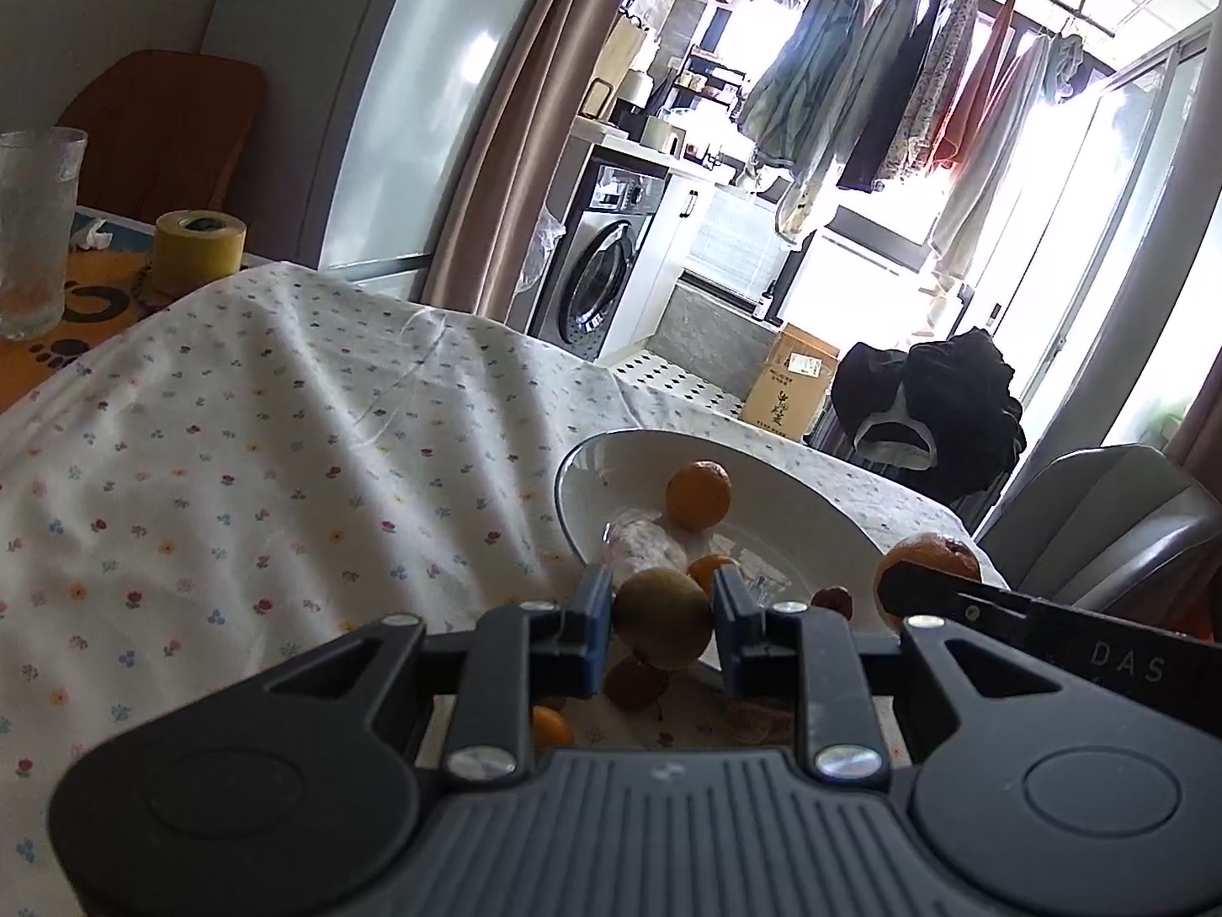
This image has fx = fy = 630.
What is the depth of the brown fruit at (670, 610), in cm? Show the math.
Real size: about 2.1 cm
Edges: (632, 649), (696, 585)
Apparent size = sqrt((696 - 632)^2 + (649 - 585)^2) = 91 px
Distance from the camera = focal length * real size / apparent size = 630 * 2.1 / 91 = 14.5 cm
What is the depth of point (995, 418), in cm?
115.8
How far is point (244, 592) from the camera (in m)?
0.197
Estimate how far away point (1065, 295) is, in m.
1.425
